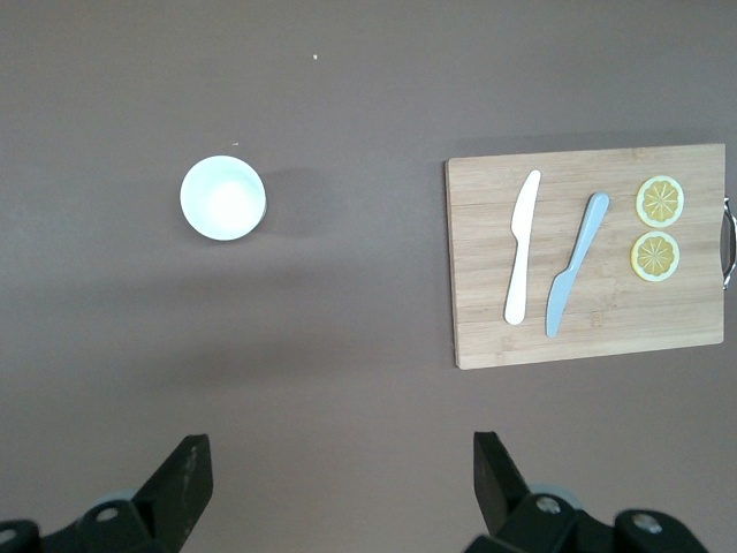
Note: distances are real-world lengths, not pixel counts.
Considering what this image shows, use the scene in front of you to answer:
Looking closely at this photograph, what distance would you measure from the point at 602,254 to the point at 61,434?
647 mm

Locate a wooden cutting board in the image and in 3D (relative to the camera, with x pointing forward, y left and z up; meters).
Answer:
[484,255], at (0.501, -0.127, 0.026)

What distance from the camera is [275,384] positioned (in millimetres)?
507

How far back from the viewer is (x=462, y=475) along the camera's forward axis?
0.54m

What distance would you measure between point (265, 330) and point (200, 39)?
1.042ft

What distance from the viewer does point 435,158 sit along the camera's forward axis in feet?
1.63

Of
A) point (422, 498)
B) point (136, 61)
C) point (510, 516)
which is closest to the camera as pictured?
point (510, 516)

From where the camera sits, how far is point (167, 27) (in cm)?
46.2

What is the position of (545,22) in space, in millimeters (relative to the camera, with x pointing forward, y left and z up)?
(493, -194, 286)

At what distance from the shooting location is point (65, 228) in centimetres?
47.3

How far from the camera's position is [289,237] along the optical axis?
1.620 ft

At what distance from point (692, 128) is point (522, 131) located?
208 mm

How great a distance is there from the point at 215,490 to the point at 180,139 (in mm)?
396

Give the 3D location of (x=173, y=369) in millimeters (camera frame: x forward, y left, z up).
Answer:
(496, 221, -102)

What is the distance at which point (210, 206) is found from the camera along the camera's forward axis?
0.46m

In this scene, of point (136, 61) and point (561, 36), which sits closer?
point (136, 61)

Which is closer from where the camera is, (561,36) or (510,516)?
(510,516)

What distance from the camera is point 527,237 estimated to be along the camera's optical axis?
503 mm
